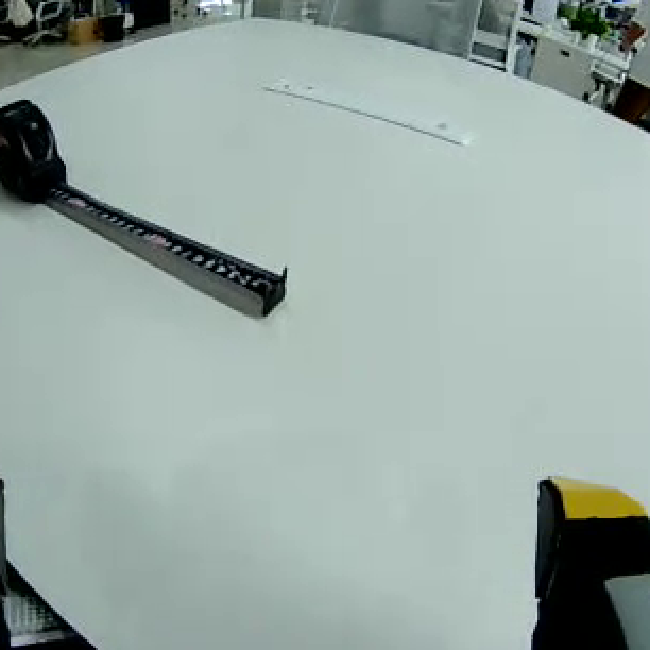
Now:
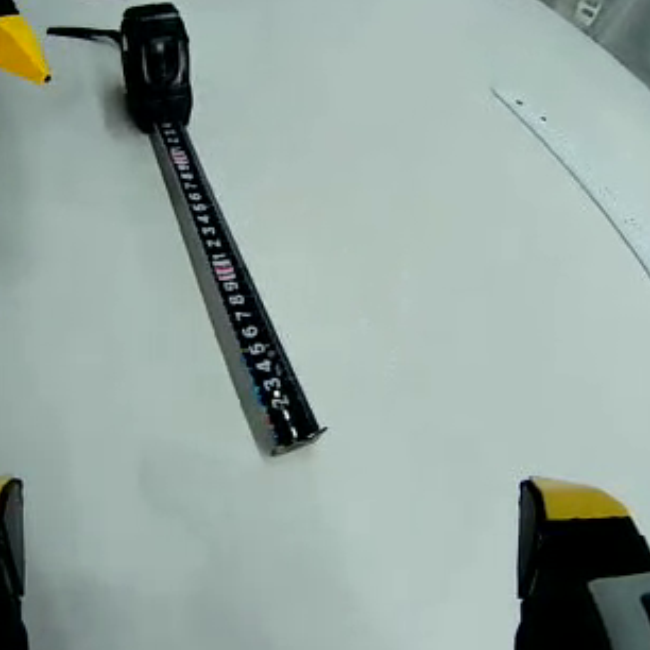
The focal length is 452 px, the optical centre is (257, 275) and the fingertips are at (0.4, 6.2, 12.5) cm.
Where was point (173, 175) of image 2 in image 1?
[80, 213]
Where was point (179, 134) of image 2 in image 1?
[66, 190]
